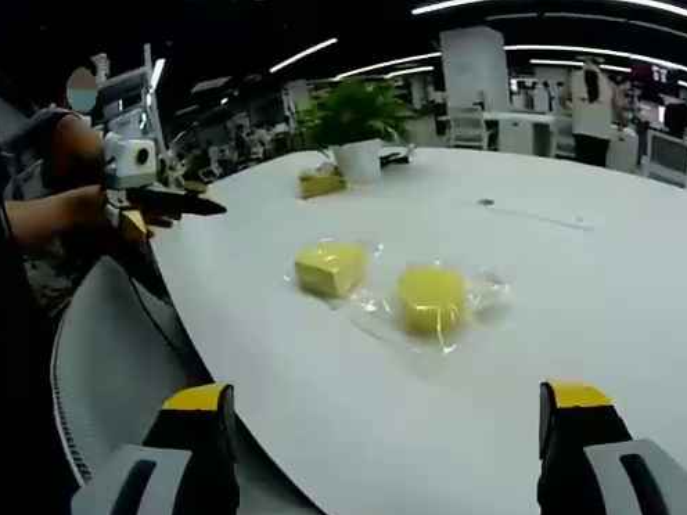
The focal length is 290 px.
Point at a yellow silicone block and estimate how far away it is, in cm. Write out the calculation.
Location: (431, 291)
Edges: (399, 300), (466, 300)
Size in the image = 466 - 399 = 67 px
Physical size ~ 7.2 cm
Depth = focal length * physical size / size in the image = 290 * 7.2 / 67 = 31.2 cm
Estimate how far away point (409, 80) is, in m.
4.849
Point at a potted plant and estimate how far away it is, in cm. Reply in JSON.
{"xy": [358, 115], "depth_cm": 76.4}
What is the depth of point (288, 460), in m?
0.192
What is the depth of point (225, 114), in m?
4.518
